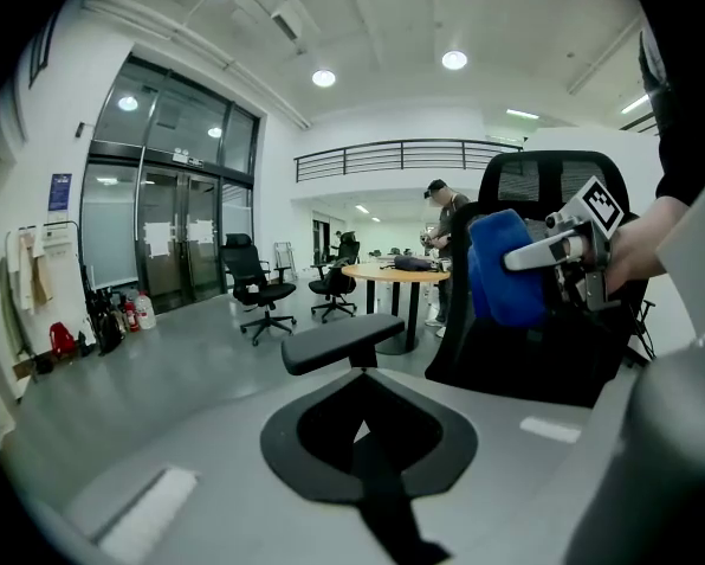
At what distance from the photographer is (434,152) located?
3.520 meters

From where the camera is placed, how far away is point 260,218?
386.0 cm

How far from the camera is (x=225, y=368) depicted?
4.183 ft

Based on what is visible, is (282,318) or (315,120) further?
(315,120)

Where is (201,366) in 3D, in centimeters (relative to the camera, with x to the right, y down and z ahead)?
(-136.2, 74.7, 125.4)

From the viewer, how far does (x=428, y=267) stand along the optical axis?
1.474m

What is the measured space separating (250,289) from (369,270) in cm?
130.1

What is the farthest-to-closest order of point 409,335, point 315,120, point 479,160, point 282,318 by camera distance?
point 315,120, point 479,160, point 282,318, point 409,335

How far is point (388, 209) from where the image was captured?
567.7 cm

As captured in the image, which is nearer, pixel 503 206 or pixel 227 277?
pixel 503 206

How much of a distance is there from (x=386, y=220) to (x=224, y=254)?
17.055 feet

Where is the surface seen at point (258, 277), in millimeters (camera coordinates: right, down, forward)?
(-1097, -57, 1963)

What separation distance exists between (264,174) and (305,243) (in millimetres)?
2448

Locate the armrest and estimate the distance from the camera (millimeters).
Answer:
[341, 342], 268 millimeters

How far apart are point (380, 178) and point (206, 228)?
3.994m

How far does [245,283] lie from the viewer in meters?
1.605

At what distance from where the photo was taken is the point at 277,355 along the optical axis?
149.7 cm

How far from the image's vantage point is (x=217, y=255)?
3203mm
